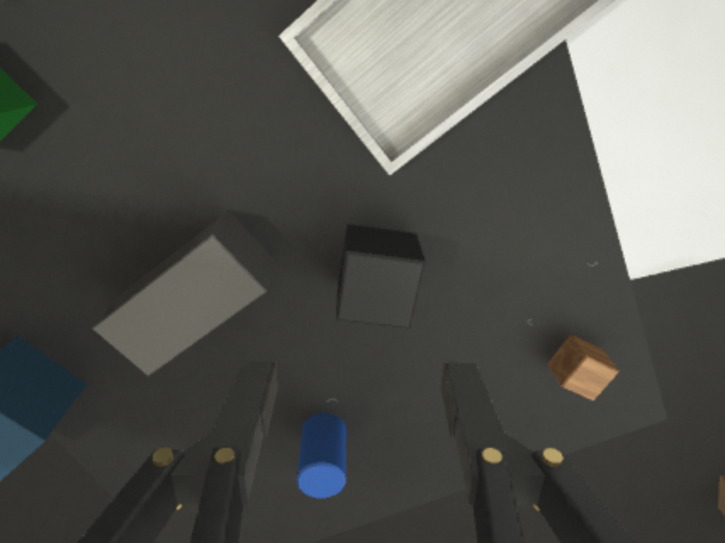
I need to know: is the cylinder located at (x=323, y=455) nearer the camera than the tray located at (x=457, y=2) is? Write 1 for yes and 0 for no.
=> 0
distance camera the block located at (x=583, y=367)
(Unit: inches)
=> I'd say 10.1 in.
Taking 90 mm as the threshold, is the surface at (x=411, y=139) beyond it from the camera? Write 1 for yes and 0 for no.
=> 1
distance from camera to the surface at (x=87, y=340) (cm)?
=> I'd say 26.7 cm.
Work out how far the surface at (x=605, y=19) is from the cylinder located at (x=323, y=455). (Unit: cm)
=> About 23.9 cm.
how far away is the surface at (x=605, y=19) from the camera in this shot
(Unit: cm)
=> Maybe 20.5 cm.
